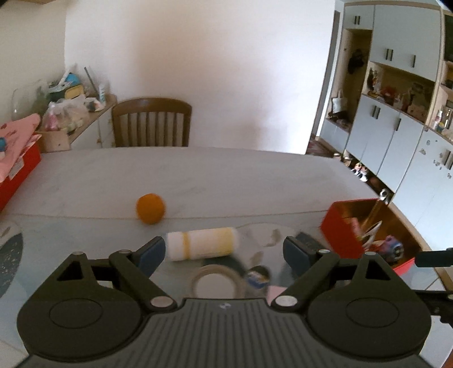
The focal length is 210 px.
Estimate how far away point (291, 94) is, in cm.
120.0
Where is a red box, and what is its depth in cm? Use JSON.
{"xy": [370, 211], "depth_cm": 43.2}
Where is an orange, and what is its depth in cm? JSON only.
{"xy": [150, 206], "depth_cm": 34.8}
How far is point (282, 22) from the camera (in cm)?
91.4
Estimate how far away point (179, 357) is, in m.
0.037
